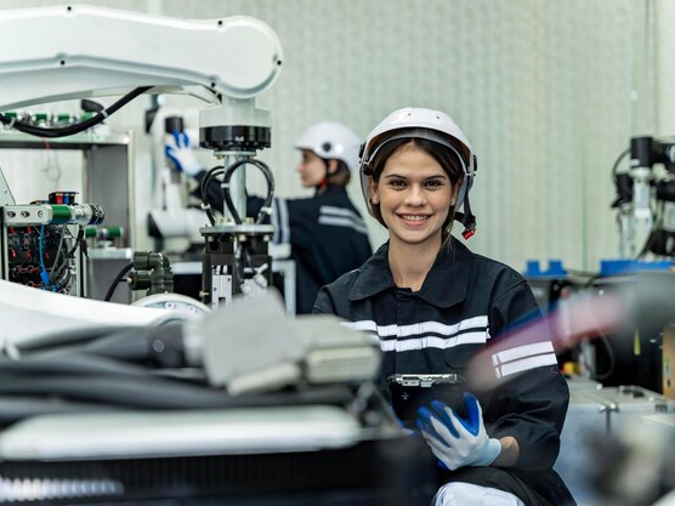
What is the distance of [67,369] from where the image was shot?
1.04m

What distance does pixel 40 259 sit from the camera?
262 cm

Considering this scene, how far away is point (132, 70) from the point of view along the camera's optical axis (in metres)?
1.72

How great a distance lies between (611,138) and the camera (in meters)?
6.68

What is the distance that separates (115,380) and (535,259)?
590cm

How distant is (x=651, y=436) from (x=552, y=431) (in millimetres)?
966

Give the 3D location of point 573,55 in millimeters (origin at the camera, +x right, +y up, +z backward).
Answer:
(1560, 1308, -6703)

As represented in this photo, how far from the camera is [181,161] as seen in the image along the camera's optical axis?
484cm

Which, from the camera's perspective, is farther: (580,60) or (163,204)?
(580,60)

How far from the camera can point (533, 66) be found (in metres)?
6.74

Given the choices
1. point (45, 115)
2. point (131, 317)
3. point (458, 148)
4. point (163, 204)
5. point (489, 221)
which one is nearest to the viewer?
point (131, 317)

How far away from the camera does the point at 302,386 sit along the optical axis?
1050mm

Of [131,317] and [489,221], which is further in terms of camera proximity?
[489,221]

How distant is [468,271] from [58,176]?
3977mm

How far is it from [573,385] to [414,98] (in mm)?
3371

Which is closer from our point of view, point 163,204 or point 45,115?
point 45,115

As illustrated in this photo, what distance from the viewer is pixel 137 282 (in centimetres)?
256

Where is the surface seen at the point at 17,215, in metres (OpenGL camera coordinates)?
(-0.78, 0.09, -2.48)

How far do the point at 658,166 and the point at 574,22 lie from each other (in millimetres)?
1229

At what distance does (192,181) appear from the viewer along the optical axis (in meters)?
5.52

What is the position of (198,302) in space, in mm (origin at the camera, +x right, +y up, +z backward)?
(-268, -96, -1954)

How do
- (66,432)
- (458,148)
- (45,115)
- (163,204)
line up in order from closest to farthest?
(66,432)
(458,148)
(45,115)
(163,204)

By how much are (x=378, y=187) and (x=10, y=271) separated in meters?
0.96
